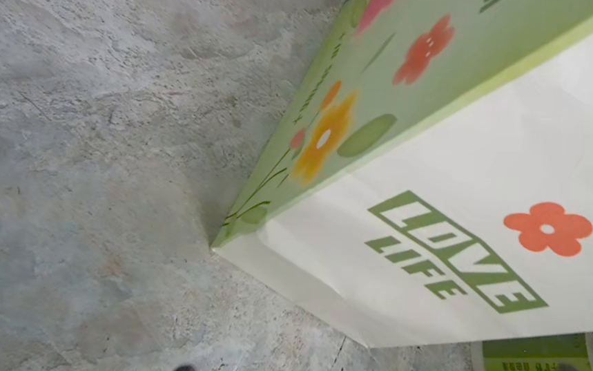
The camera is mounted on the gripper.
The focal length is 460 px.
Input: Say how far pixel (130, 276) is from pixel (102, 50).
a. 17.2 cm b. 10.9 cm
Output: b. 10.9 cm
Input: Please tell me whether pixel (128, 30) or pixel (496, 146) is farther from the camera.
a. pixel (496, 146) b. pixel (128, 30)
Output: b. pixel (128, 30)
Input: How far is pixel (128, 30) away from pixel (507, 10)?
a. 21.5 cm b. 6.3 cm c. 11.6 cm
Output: a. 21.5 cm
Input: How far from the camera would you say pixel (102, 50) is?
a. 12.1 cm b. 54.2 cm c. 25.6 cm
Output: c. 25.6 cm
